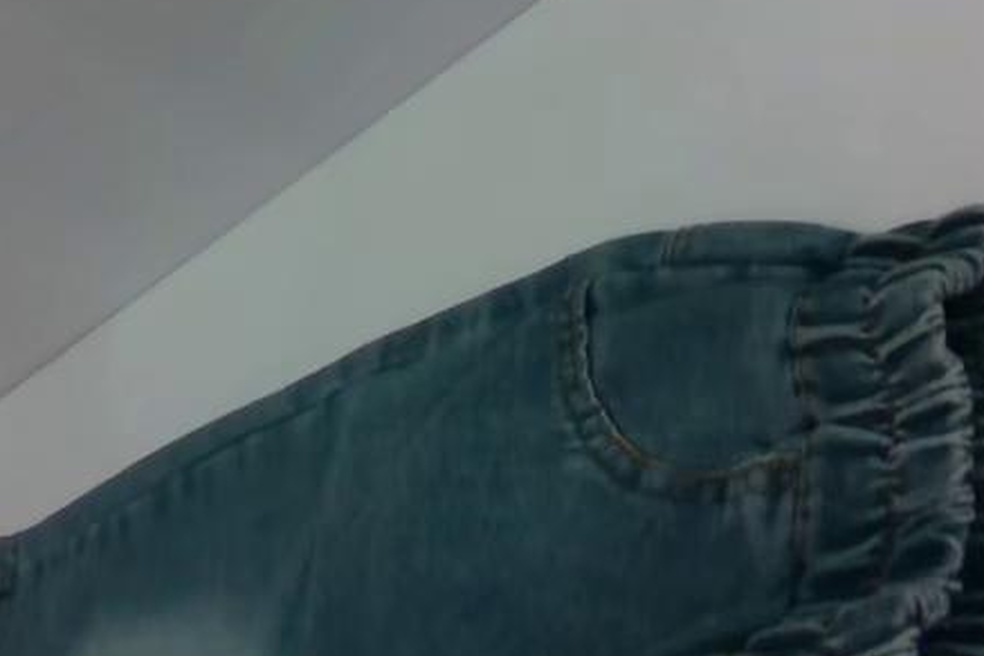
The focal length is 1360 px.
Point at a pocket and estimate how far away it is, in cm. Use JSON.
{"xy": [675, 362], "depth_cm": 33.4}
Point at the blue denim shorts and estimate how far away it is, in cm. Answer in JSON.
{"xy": [711, 488], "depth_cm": 30.9}
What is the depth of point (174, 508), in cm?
51.0
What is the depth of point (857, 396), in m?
0.280
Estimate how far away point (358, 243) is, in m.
0.505
